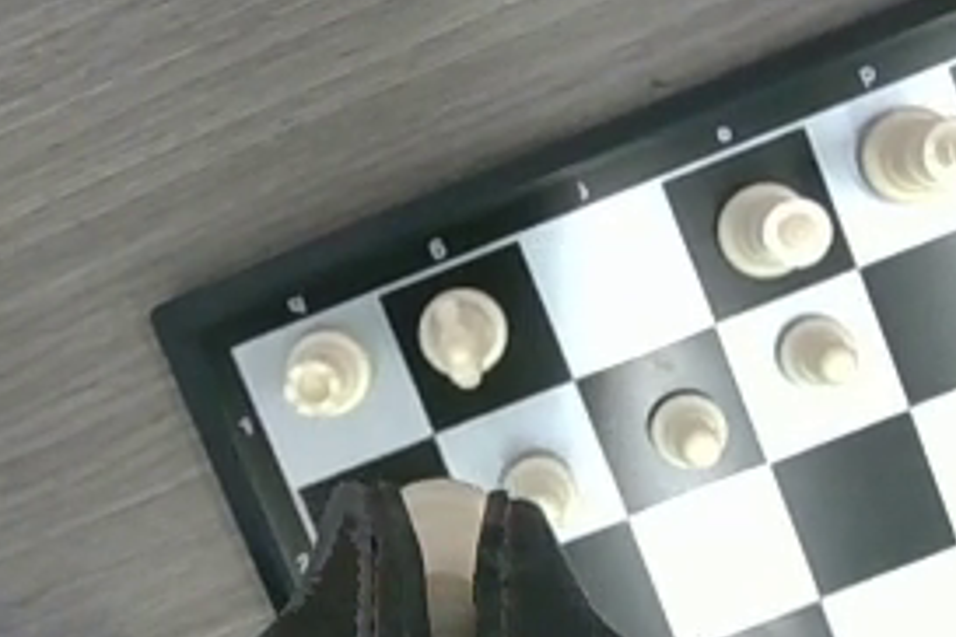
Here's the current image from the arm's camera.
### Could you tell me the width of the small cream pawn at (x=775, y=232)?
About 2.2 cm.

### Could you estimate how far the small cream pawn at (x=775, y=232) is from the camera?
About 27.1 cm.

